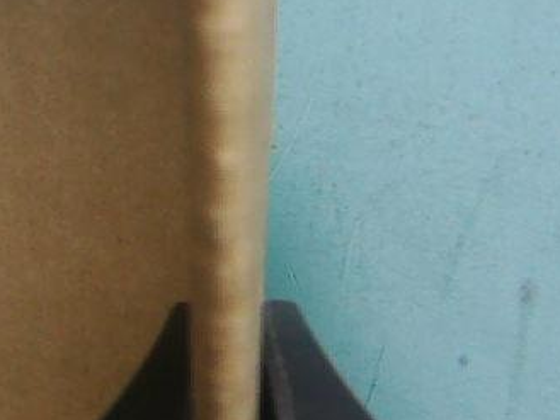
So how far away from us is the point at (283, 67) in this picture? Tell me briefly.
374 millimeters.
So how far away from us is the point at (286, 221) in this picture? Tell me briefly.
362 millimeters.
So how far away from us is the point at (470, 21) in this picture? Tell me briefly.
376 millimeters.
